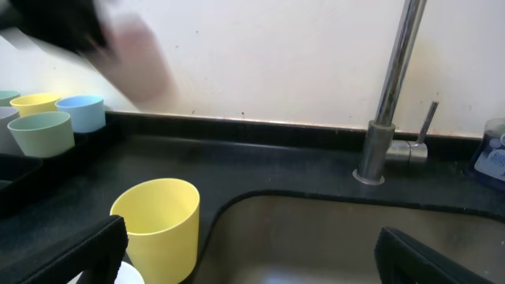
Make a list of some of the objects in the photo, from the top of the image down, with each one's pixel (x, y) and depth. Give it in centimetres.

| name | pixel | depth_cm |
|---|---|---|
| yellow cup | [26, 105] | 44.6 |
| blue cup | [87, 113] | 44.9 |
| green cup | [48, 134] | 36.5 |
| metal faucet | [379, 146] | 36.1 |
| dish soap bottle | [487, 166] | 38.9 |
| black tray | [24, 181] | 32.8 |
| yellow cup | [161, 216] | 26.4 |
| metal sink | [266, 239] | 30.9 |

